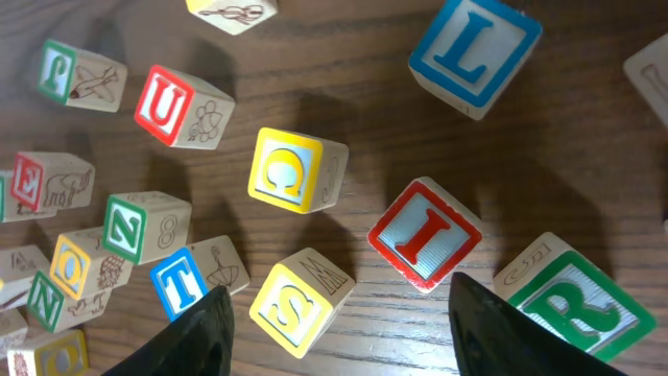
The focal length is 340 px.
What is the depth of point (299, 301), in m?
0.14
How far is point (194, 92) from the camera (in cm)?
15.3
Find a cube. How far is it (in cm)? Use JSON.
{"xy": [472, 52], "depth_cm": 10.8}
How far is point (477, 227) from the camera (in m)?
0.11
